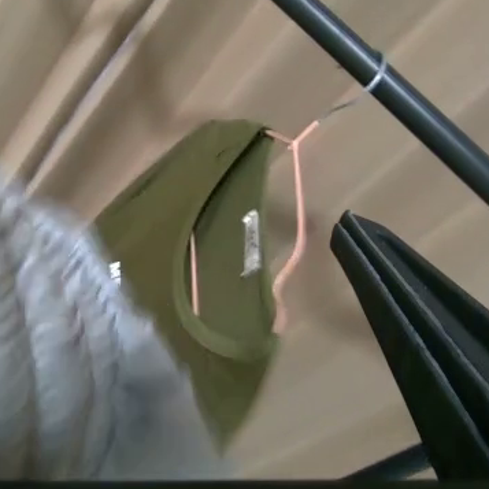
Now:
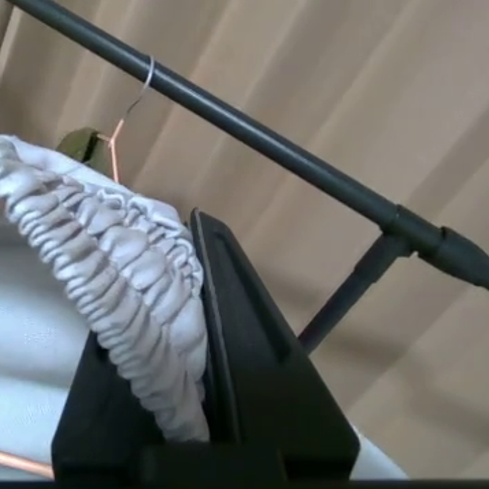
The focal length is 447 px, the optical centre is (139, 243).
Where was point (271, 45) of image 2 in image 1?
[477, 75]
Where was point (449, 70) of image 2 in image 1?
out of view
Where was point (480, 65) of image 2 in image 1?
out of view
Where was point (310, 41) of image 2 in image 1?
out of view
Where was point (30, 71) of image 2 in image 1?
[179, 37]
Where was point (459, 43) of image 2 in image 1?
out of view
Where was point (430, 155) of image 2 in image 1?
out of view
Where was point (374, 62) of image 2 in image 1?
out of view
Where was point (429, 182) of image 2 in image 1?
out of view
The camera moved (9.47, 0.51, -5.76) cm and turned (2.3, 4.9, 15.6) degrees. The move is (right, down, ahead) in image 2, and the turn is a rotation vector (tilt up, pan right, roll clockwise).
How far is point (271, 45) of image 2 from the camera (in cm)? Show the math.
Match in image 1: (477, 75)
Lens distortion: too large to triangulate
Estimated depth ≈ 56.9 cm
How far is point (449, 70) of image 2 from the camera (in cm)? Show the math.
Match in image 1: out of view, so can't triangulate
Estimated depth ≈ 52.6 cm
